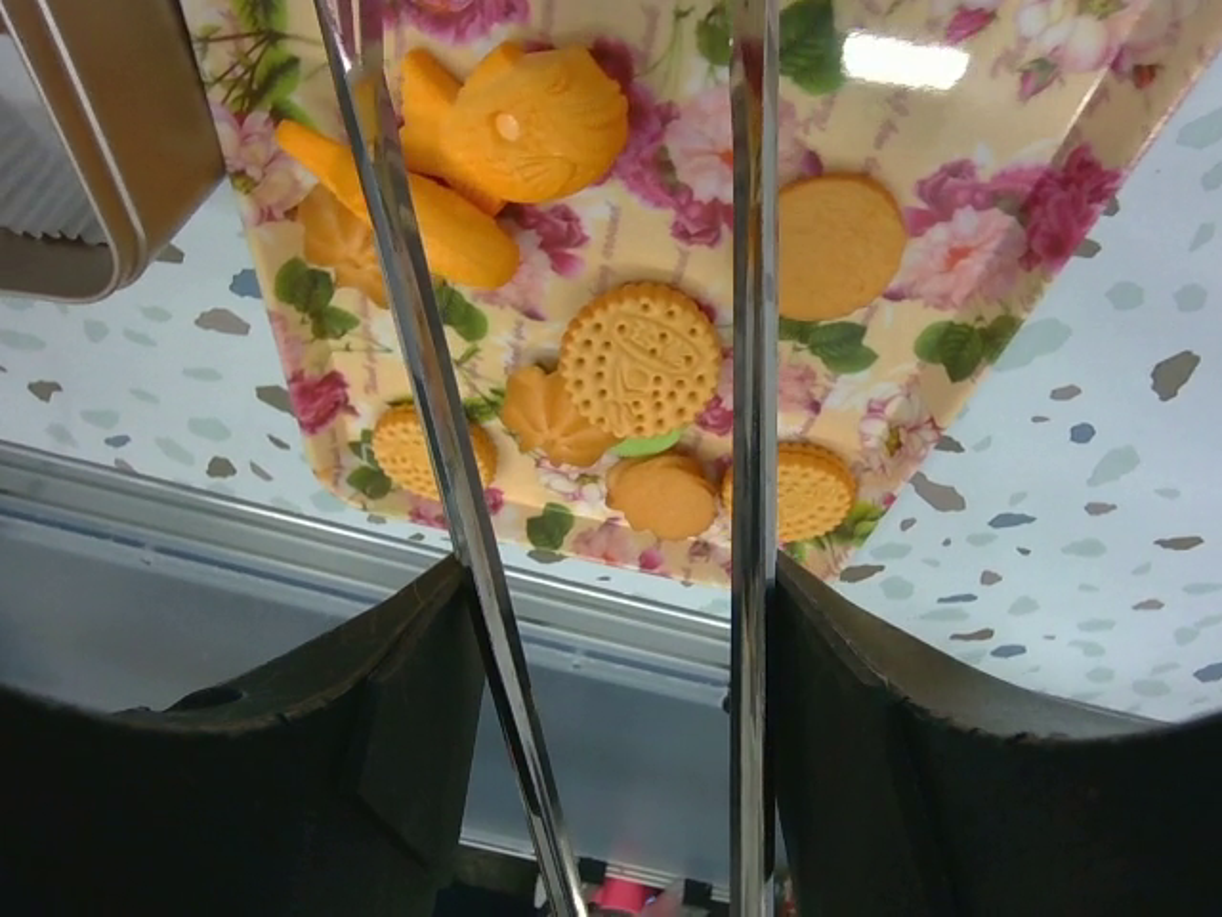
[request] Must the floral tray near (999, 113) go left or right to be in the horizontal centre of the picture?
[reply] left
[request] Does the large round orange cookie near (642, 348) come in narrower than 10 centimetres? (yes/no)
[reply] yes
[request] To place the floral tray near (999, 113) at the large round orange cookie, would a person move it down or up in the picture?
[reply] down
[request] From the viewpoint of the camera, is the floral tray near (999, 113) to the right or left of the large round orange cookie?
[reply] right
